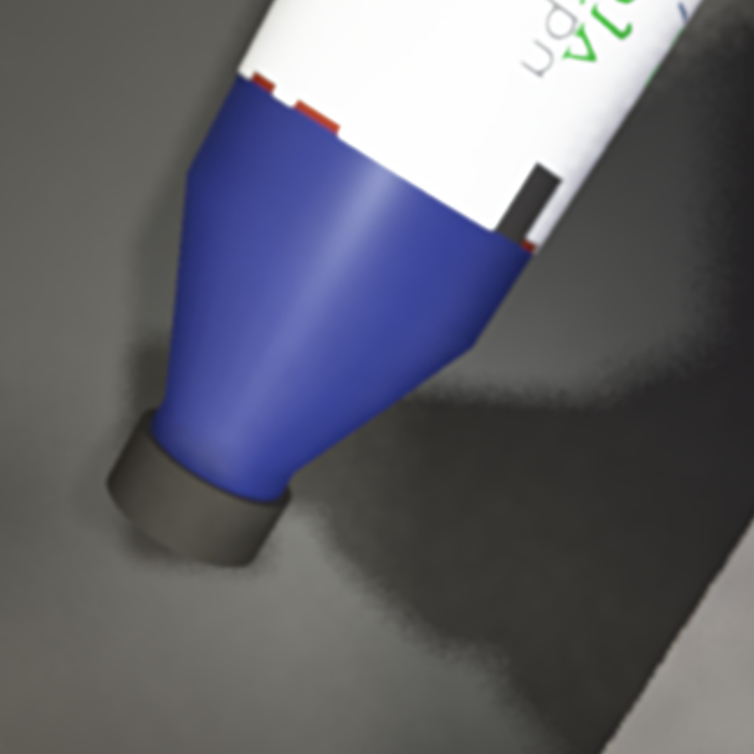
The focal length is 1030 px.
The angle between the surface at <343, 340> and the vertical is 58°.
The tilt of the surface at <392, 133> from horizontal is 2°.
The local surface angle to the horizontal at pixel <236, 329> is 26°.
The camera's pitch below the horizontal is 79°.
